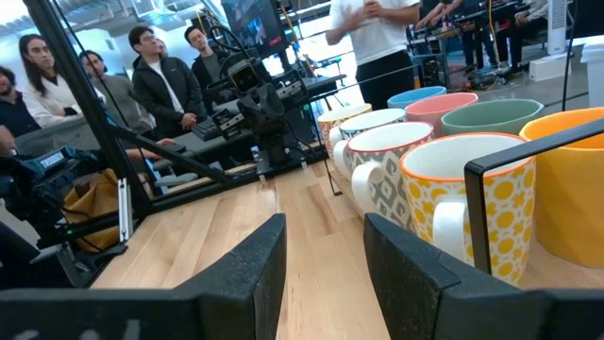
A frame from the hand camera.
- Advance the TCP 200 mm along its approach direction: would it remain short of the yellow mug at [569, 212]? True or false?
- false
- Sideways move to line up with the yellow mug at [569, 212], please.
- Estimate: 0.180 m right.
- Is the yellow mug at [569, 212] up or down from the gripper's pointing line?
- The gripper should go down.
